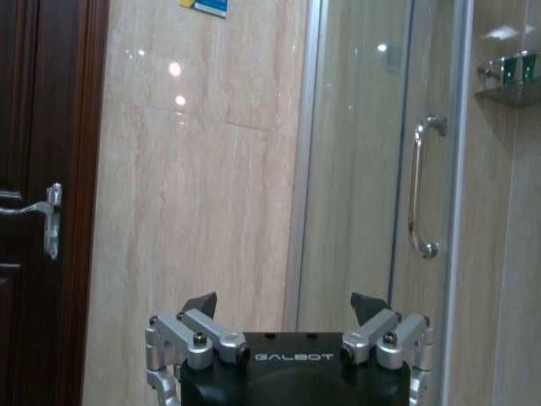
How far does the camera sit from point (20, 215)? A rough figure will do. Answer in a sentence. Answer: Point (20, 215) sits 0.73 metres from the camera.
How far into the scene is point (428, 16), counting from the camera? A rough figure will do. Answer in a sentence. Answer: The distance between the lens and point (428, 16) is 0.44 metres.
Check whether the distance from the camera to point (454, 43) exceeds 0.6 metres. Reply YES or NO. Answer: NO
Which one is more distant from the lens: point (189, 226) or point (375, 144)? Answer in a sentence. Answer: Between point (189, 226) and point (375, 144), the more distant from the lens is point (189, 226).
